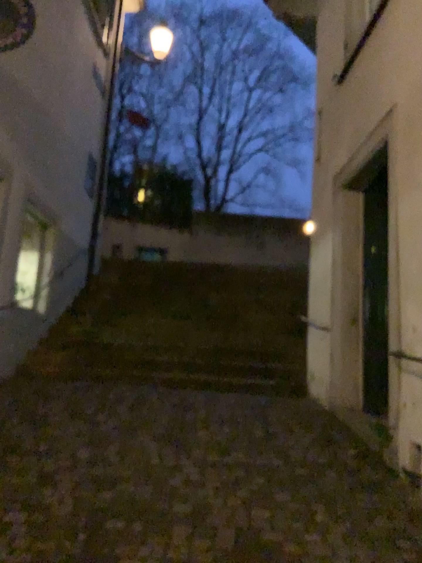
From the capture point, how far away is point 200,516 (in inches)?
90.1

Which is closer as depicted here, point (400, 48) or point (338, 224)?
point (400, 48)

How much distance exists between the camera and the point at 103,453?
3.10 metres

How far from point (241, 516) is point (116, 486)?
728mm

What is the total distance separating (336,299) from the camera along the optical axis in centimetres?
464

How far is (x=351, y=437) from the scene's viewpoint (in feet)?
12.0

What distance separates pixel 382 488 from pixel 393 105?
257cm

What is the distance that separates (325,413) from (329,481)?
1.57 meters

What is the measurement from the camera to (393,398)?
3113 mm

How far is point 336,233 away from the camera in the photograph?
4691mm

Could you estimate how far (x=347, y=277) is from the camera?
4520mm

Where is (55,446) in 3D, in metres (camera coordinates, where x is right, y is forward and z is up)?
(-1.04, 3.17, -1.14)

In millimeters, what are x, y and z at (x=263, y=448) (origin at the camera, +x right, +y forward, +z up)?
(377, 3346, -1218)

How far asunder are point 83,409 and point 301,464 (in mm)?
1960

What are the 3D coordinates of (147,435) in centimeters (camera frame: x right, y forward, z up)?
(-46, 350, -118)

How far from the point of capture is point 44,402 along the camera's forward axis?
4238mm

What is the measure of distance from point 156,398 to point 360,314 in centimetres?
208

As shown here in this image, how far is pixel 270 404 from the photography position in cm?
456

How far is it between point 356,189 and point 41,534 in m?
3.71
